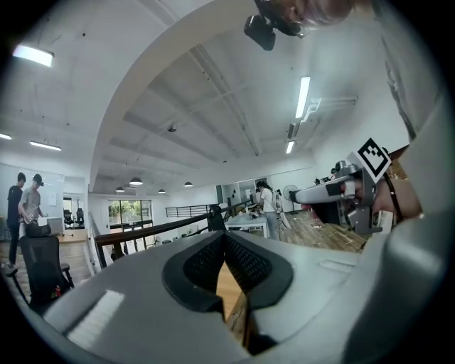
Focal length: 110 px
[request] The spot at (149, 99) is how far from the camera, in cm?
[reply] about 197.0 cm
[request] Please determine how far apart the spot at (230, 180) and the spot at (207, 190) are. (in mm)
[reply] about 1661 mm
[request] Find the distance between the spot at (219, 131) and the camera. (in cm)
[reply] about 384.6 cm
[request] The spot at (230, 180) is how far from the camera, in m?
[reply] about 6.755 m
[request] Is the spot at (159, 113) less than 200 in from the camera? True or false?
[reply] true
